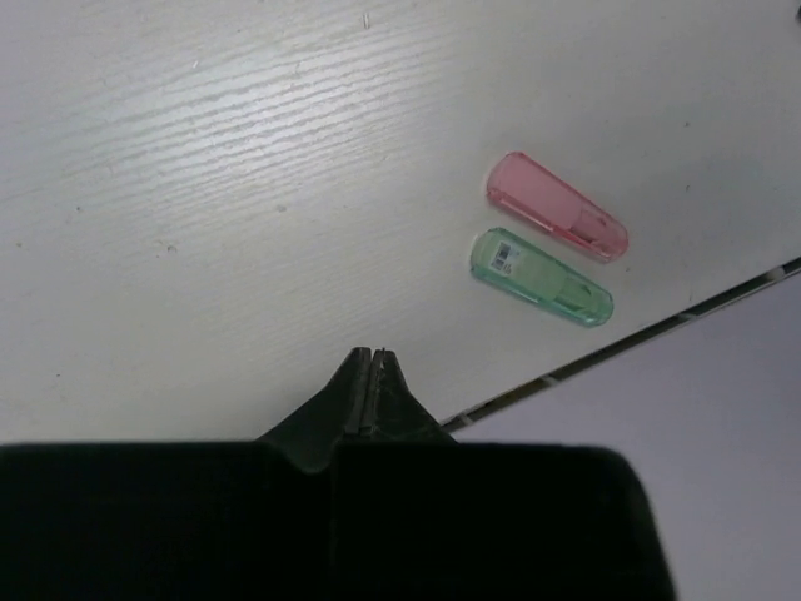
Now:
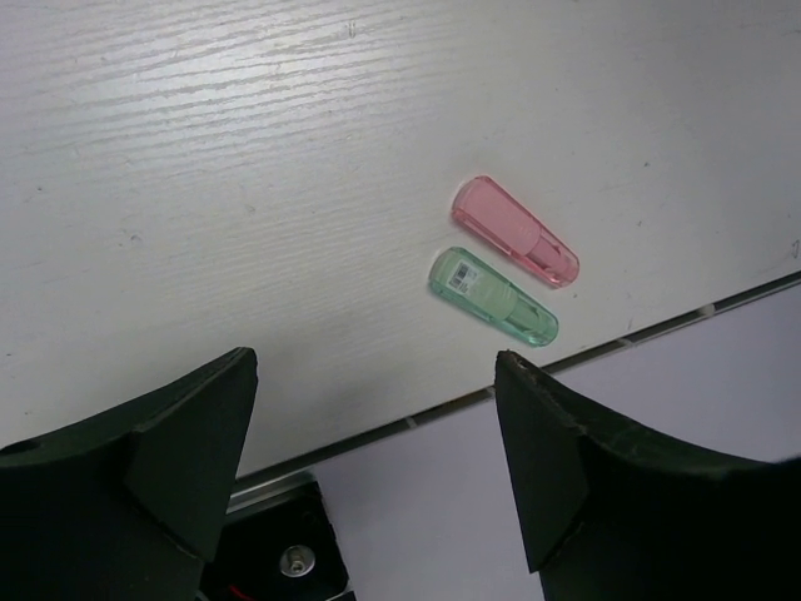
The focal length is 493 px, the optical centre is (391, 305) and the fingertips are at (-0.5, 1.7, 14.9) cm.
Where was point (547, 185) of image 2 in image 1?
[583, 156]
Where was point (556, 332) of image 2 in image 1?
[611, 309]
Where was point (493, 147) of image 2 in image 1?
[523, 122]
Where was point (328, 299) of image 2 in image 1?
[369, 294]
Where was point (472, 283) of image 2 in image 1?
[516, 263]
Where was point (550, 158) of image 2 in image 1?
[583, 128]
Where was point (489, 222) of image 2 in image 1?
[527, 198]
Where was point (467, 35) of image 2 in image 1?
[484, 13]
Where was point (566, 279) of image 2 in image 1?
[616, 252]
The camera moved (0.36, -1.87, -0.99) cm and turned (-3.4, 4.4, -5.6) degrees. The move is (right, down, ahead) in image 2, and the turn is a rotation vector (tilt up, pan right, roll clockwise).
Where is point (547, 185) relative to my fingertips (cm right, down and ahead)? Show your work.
Match in image 1: (583, 156)
Lens distortion: small
With the camera's turn undone = (583, 156) rotated by (3.4, -4.4, 5.6) degrees = (558, 146)
Shift in y = 146 - 185 = -39 px
Pixels from centre = 146 - 305 = -159 px
Depth = (focal length × move down - pixels from centre × move ahead) / shift = (493 × (-1.87) - (-159) × (-0.99)) / (-39) = (-921.91 - 157.41) / (-39) = -1079.32 / (-39) = 27.7 cm
Right of the camera = (x - centre x) × depth / focal length = (547 - 391) × 27.7 / 493 = 8.8 cm
Down from the camera = (y - centre y) × depth / focal length = (185 - 305) × 27.7 / 493 = -6.7 cm
Offset = (right, down, depth) - fingertips = (8.8, -6.7, 27.7) - (-0.5, 1.7, 14.9) = (9.3, -8.4, 12.8) cm
Between the fingers? no
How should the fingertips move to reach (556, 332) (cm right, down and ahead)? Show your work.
Match in image 1: (611, 309)
Lens distortion: small
With the camera's turn undone = (611, 309) rotated by (3.4, -4.4, 5.6) degrees = (567, 299)
Shift in y = 299 - 332 = -33 px
Pixels from centre = 299 - 305 = -6 px
Depth = (focal length × move down - pixels from centre × move ahead) / shift = (493 × (-1.87) - (-6) × (-0.99)) / (-33) = (-921.91 - 5.94) / (-33) = -927.85 / (-33) = 28.1 cm
Right of the camera = (x - centre x) × depth / focal length = (556 - 391) × 28.1 / 493 = 9.4 cm
Down from the camera = (y - centre y) × depth / focal length = (332 - 305) × 28.1 / 493 = 1.5 cm
Offset = (right, down, depth) - fingertips = (9.4, 1.5, 28.1) - (-0.5, 1.7, 14.9) = (9.9, -0.2, 13.2) cm
Between the fingers? no
